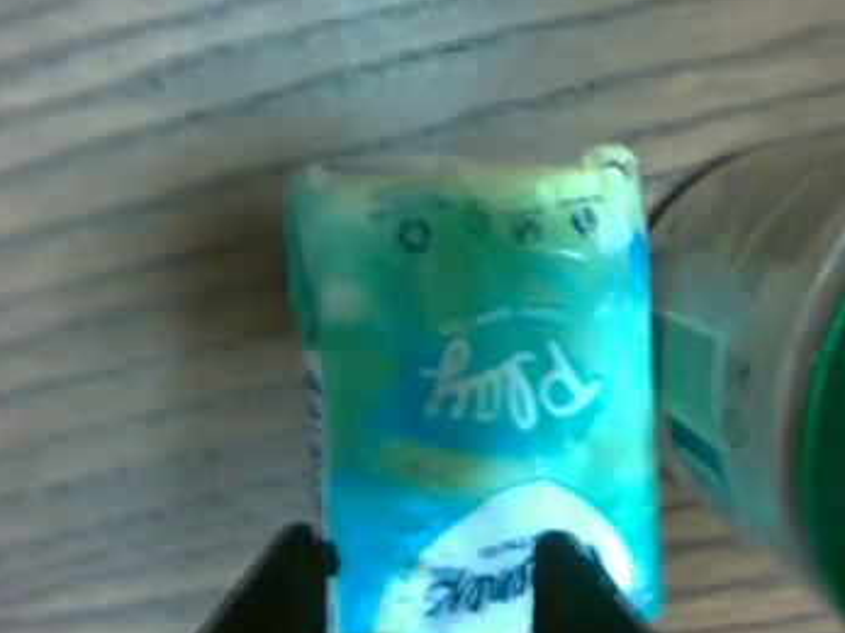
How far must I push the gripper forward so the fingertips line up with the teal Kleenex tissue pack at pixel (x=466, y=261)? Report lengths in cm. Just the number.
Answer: 2.3
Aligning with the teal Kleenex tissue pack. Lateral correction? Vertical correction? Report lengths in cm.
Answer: 0.2 right, 3.0 up
